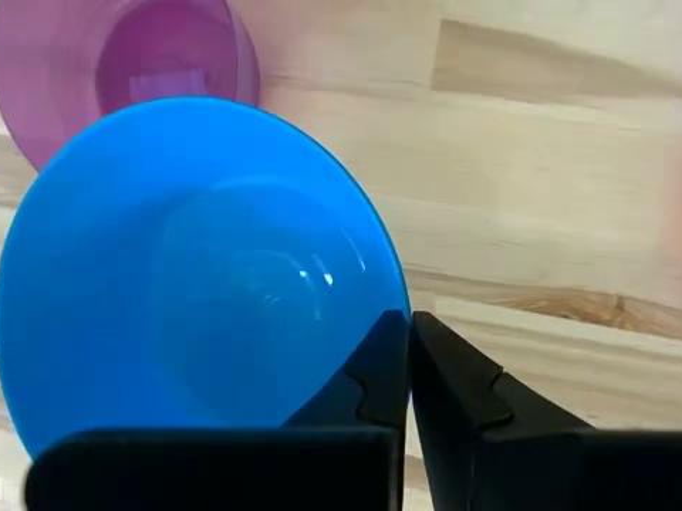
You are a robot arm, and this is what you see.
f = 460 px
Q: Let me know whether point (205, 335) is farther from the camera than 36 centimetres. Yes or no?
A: No.
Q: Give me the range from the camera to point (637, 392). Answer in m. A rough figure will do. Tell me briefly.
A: In camera coordinates, point (637, 392) has a depth of 0.20 metres.
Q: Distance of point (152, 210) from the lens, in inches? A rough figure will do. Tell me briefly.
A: The camera sees point (152, 210) at a depth of 6 inches.
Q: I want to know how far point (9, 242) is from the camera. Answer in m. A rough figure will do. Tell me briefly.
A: From the viewpoint of this photo, point (9, 242) is 0.13 metres away.
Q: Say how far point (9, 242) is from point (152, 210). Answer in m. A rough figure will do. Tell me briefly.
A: Between point (9, 242) and point (152, 210), the distance is 0.04 metres.
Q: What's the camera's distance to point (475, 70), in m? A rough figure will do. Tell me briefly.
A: Along the camera's viewing axis, point (475, 70) is 0.20 metres out.
